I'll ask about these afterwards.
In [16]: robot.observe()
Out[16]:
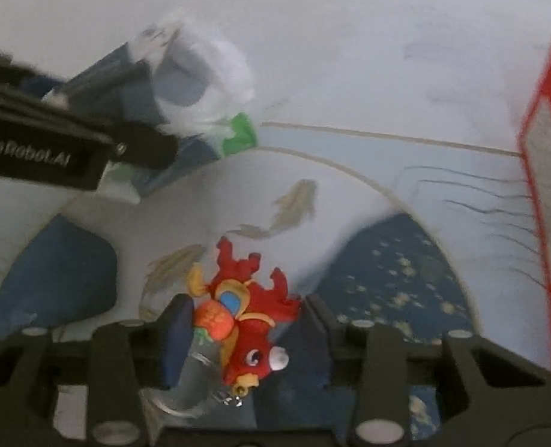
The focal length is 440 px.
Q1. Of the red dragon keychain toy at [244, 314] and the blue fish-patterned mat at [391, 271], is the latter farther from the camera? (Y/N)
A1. Y

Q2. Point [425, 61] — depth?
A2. 11.8 inches

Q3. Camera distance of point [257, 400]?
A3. 6.9 inches

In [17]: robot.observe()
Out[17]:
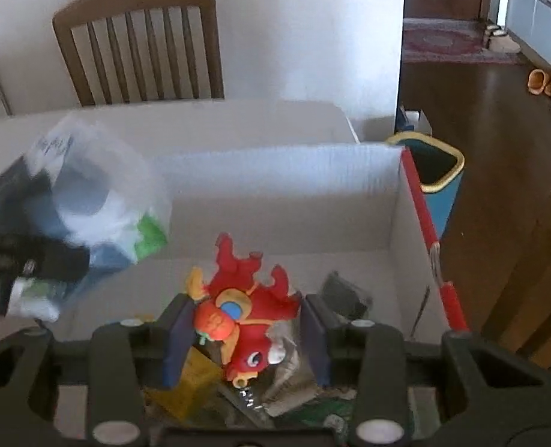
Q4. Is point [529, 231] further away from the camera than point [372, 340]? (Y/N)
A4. Y

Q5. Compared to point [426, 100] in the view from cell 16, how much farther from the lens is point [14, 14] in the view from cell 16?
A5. 4.3 inches

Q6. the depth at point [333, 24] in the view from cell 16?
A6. 12.9 inches

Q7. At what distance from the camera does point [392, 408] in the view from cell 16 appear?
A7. 2.6 inches

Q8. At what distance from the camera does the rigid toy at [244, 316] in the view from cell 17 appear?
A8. 5.5 inches

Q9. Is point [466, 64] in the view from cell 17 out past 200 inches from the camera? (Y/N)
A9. N

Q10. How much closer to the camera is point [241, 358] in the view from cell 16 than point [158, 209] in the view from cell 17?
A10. 2.0 inches

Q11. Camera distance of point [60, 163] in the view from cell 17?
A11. 6.6 inches

